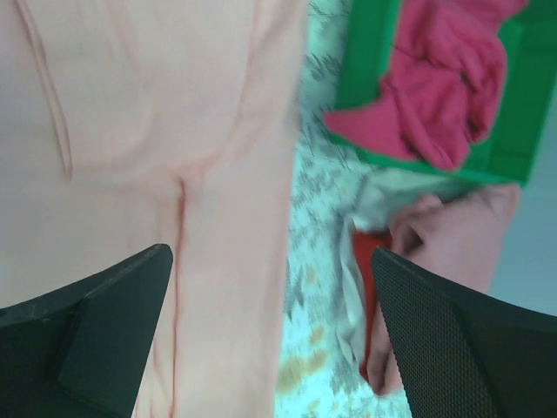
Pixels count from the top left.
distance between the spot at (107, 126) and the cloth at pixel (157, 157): 3.9 cm.
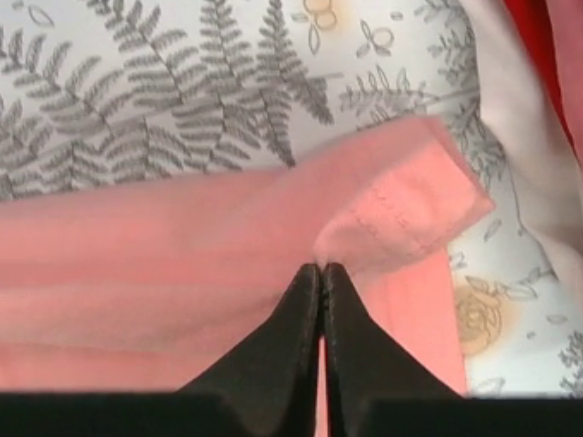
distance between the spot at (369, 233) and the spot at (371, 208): 0.6 cm.
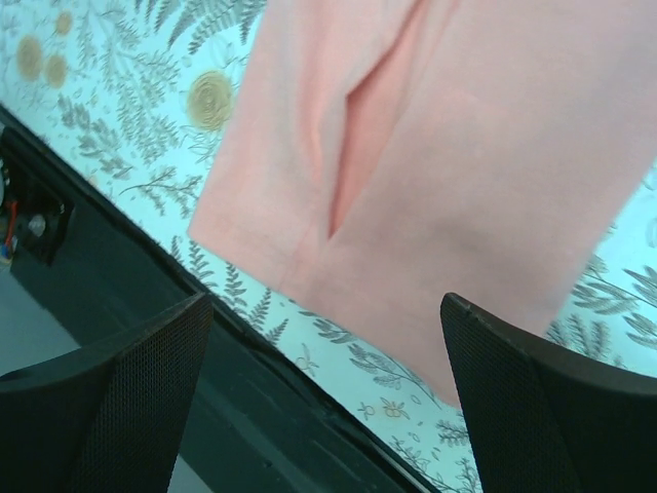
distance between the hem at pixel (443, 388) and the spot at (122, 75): 32.1 cm.
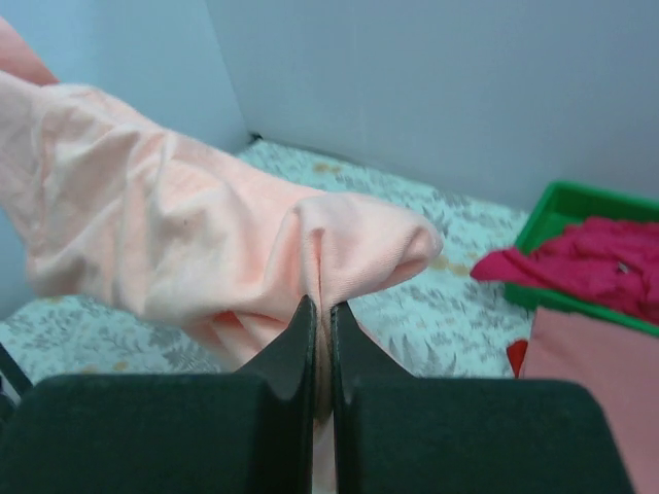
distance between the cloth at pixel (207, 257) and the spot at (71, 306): 69.2 cm.
